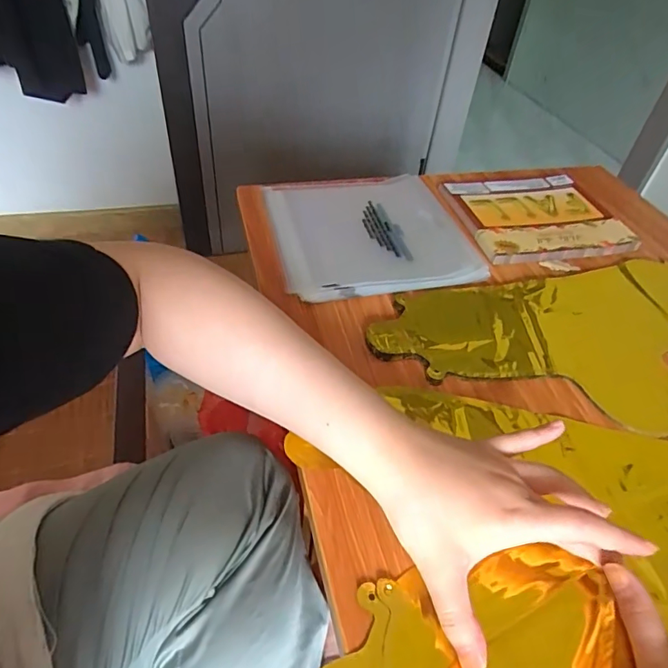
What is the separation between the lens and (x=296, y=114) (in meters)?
1.587

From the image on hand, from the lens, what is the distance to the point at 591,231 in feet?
1.903

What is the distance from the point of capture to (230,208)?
1755 millimetres

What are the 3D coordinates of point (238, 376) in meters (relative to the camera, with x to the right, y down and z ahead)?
(-0.065, 0.029, 0.331)

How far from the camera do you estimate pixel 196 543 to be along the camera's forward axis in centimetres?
45.3

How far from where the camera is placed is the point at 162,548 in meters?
0.448

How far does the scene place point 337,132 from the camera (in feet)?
5.451

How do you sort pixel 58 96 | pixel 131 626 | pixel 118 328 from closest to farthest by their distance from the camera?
pixel 118 328
pixel 131 626
pixel 58 96

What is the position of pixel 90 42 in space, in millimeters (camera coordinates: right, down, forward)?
(-650, -779, 1292)

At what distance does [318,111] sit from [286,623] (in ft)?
5.010

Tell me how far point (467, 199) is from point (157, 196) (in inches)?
54.48

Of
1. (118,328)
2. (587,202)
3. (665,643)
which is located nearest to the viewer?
(665,643)

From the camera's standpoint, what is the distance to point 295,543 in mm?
501

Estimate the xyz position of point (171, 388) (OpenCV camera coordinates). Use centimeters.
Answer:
(-36.4, 12.2, 108.7)

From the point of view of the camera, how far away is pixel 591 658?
26.8cm

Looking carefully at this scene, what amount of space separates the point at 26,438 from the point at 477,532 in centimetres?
64.0

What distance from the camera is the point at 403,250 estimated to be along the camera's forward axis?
20.95 inches

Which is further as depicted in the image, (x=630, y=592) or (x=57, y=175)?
(x=57, y=175)

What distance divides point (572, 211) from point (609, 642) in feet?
1.618

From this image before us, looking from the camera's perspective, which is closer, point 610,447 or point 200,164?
point 610,447

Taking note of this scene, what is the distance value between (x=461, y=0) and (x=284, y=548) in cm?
147.7

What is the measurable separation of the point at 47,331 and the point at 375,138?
1.596 m

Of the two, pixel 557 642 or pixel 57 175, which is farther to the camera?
pixel 57 175
